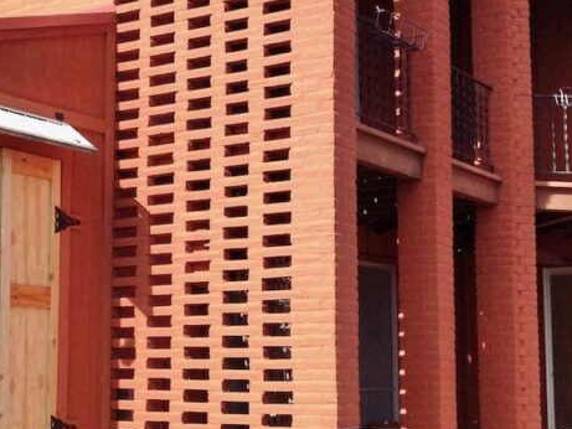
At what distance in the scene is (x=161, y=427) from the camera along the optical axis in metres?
8.12

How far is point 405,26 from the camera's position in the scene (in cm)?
939

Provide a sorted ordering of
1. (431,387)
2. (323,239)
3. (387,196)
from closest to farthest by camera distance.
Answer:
(323,239), (431,387), (387,196)

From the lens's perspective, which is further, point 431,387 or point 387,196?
point 387,196

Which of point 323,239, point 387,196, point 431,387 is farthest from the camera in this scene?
point 387,196

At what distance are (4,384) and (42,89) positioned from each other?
7.56 ft

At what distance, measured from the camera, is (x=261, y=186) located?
303 inches

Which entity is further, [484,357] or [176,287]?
[484,357]

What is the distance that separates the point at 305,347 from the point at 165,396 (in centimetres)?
131

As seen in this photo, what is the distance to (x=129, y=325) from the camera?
8.25 metres

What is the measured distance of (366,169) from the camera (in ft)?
29.0

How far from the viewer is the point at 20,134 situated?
7010 mm

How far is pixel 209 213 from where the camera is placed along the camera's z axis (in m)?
7.91

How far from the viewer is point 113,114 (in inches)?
338

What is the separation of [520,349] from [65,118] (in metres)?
4.94

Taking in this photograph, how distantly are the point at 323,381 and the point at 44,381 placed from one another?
2.15 meters

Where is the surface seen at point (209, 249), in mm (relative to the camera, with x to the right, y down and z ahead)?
(-597, 274, 7916)

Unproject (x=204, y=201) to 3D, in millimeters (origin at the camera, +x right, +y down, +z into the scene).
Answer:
(-652, -102, 8130)

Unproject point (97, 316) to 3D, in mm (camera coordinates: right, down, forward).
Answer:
(-1534, 832, 8229)

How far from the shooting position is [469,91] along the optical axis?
34.5 feet

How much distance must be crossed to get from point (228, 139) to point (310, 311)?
4.91 ft

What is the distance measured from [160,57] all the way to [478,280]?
401 centimetres
